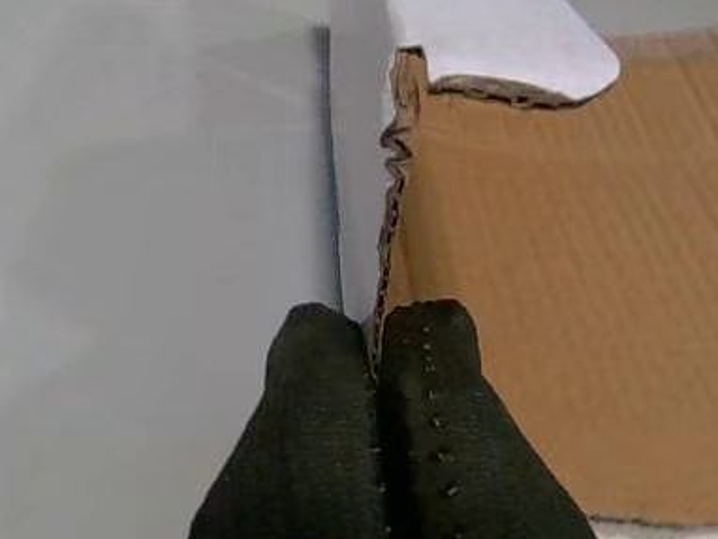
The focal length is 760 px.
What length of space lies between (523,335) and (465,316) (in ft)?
0.266

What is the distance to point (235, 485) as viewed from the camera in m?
0.064

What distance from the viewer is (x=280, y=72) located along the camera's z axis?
192mm

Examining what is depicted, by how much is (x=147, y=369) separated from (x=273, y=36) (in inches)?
4.62

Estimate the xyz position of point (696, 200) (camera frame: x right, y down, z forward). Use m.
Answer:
(0.093, -0.019, 0.217)

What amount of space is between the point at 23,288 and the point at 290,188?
2.33 inches

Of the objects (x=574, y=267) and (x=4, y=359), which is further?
(x=574, y=267)

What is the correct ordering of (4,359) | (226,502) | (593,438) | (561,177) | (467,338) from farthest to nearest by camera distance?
(561,177) > (593,438) > (4,359) > (467,338) > (226,502)

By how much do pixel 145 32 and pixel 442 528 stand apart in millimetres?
165

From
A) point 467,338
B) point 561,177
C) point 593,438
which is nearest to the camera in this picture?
point 467,338

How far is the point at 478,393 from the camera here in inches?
2.95

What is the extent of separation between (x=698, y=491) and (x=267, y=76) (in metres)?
0.132

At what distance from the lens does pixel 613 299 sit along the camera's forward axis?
18.2cm

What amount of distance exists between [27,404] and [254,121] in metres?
0.089

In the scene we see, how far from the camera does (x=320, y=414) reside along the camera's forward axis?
2.68 inches

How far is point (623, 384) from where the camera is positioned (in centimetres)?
16.4

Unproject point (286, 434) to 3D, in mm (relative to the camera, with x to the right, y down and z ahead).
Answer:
(-6, 14, 66)

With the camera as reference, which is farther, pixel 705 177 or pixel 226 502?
pixel 705 177

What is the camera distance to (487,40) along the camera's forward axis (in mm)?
97

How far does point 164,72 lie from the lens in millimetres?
181

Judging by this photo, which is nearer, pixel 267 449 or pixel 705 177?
pixel 267 449

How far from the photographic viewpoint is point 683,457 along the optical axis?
0.153m

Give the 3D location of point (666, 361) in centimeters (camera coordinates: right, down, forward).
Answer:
(6.7, 2.0, 17.0)
